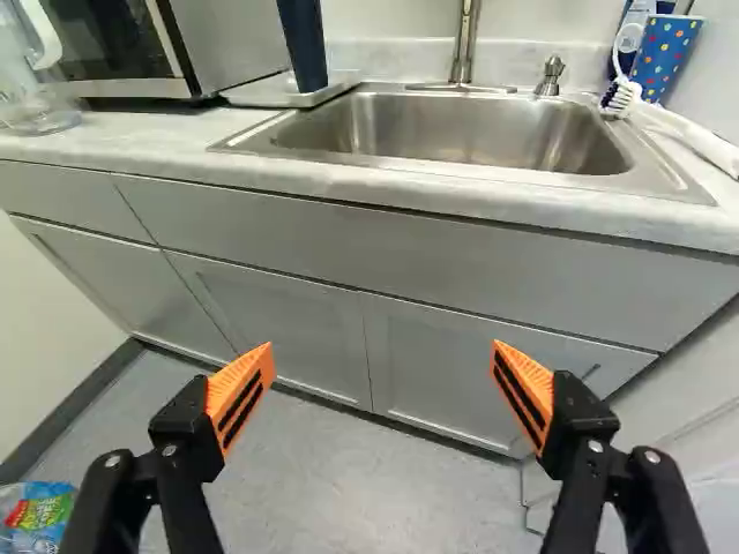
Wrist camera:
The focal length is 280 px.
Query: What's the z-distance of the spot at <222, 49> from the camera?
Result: Approximately 22.6 inches
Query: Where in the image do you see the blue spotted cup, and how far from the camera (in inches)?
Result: <663, 55>, 18.6 inches
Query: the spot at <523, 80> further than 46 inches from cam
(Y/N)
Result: N
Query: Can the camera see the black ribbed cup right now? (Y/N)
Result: N
